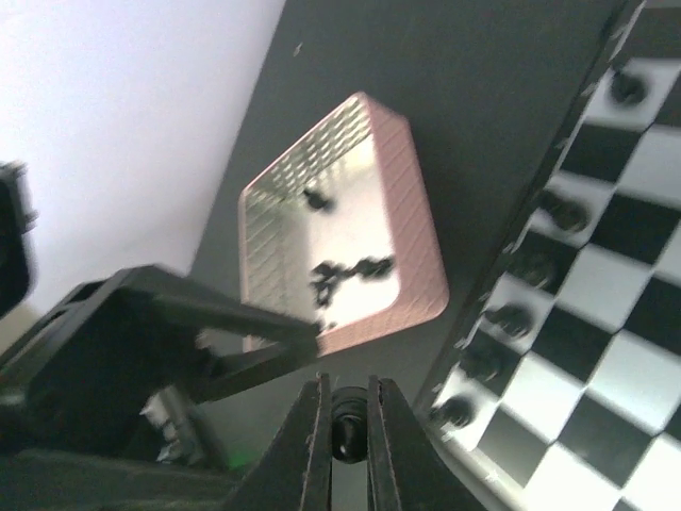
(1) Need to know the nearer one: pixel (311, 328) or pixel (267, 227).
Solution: Pixel (311, 328)
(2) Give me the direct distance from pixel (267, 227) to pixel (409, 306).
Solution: About 20.8 cm
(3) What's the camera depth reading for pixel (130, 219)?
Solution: About 59.7 cm
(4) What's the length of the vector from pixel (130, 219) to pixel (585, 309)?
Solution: About 58.0 cm
